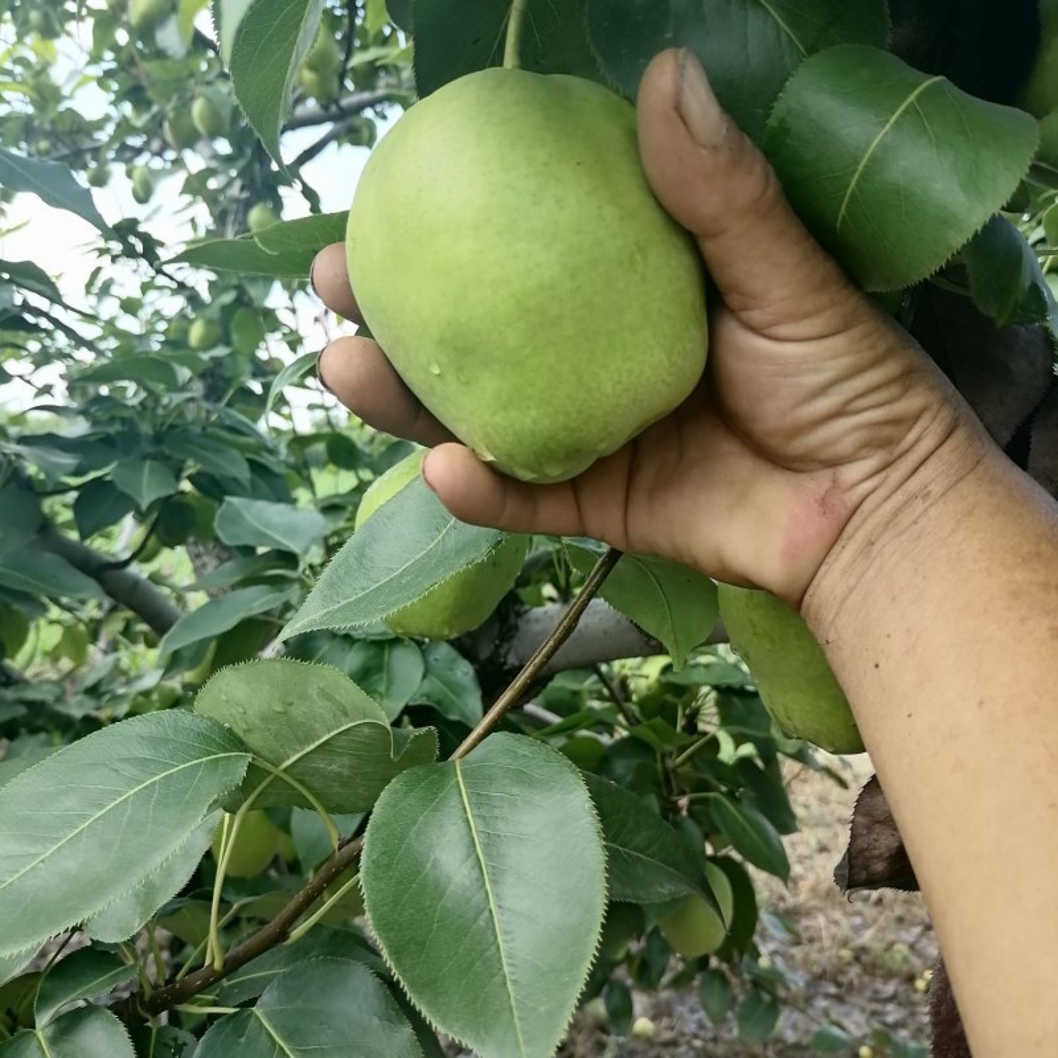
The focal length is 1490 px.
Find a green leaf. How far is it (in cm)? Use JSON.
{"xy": [892, 162], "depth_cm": 32.9}
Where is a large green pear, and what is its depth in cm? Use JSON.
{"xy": [525, 271], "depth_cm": 32.5}
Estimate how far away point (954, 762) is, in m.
0.335
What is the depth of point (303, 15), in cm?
35.2
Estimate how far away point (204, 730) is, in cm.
39.2
